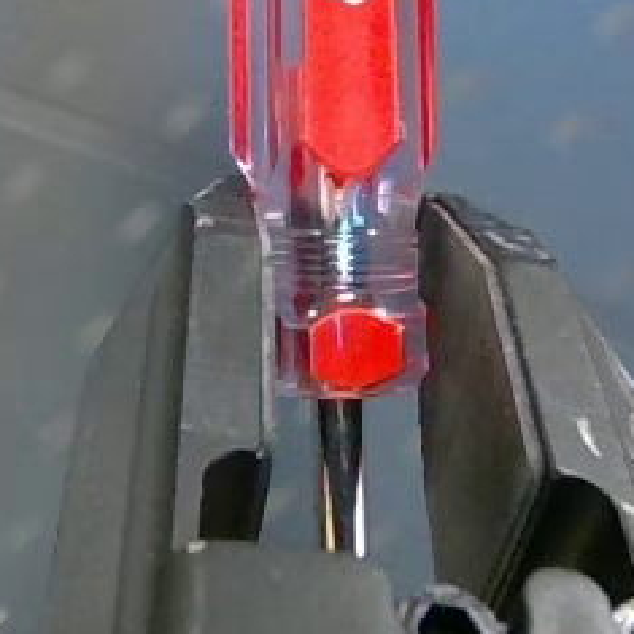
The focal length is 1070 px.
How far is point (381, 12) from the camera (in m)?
0.117
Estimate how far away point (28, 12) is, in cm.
21.4
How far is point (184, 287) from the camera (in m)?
0.099
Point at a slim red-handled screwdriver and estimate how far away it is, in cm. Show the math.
Pixel: (333, 117)
Opposite edges: (230, 76), (432, 74)
Apparent span = √((432 − 230)² + (76 − 74)²) = 202 px
Physical span ≈ 2.3 cm
Depth = focal length × physical span / apparent span = 1070 × 2.3 / 202 = 12.2 cm
